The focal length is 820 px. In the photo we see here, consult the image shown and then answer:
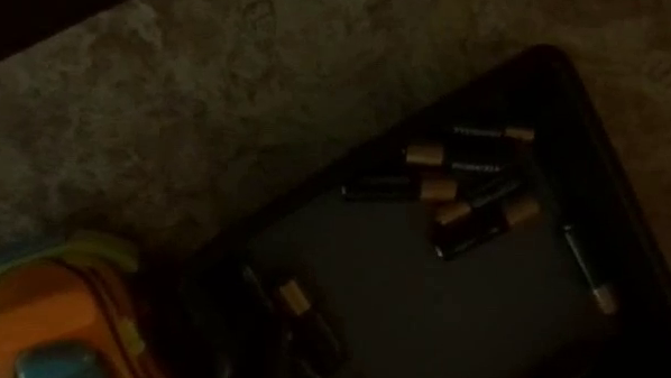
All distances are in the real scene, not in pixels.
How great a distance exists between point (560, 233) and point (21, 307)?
0.223 m

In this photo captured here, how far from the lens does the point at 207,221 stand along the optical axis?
0.351m

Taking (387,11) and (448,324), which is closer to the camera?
(387,11)

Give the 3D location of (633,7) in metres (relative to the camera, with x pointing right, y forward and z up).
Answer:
(0.128, 0.355, 0.078)

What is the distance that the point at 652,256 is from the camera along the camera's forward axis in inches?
12.81

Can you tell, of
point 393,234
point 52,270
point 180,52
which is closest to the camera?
point 52,270

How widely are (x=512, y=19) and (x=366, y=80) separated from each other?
0.067m

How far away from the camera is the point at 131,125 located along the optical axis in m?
0.337

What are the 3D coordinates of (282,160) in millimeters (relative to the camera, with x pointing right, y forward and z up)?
(-22, 350, 12)

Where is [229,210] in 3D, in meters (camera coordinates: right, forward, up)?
(-0.045, 0.351, -0.009)

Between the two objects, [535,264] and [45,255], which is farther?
[535,264]

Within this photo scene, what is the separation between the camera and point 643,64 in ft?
1.186

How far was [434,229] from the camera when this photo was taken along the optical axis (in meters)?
0.353

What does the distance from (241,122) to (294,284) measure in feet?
0.231

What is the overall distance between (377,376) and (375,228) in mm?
70

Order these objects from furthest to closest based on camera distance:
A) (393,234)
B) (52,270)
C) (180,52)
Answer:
(393,234)
(180,52)
(52,270)

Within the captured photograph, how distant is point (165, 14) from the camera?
32.9 centimetres

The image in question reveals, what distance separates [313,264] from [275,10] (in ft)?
0.352

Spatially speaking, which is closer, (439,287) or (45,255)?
(45,255)

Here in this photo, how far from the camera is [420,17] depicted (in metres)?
0.343

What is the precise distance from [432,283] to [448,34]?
108mm

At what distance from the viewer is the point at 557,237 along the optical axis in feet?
1.203

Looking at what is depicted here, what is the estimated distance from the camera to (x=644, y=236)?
323mm
